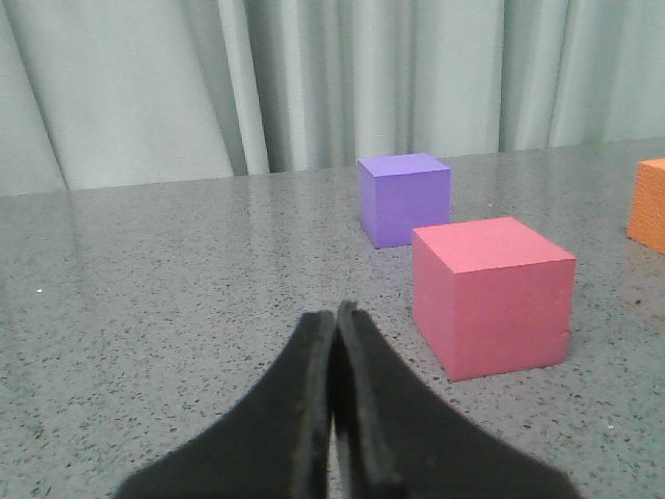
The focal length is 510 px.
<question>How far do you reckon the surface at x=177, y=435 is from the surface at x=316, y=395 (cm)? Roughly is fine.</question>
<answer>17 cm</answer>
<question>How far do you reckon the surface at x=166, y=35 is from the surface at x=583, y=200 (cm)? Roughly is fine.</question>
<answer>47 cm</answer>
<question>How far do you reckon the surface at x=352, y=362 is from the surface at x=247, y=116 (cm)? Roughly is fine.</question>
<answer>54 cm</answer>
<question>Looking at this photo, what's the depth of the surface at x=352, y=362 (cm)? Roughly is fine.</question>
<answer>9 cm</answer>
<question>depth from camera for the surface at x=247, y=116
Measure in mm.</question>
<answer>605 mm</answer>
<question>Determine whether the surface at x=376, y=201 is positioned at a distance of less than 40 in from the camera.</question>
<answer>yep</answer>
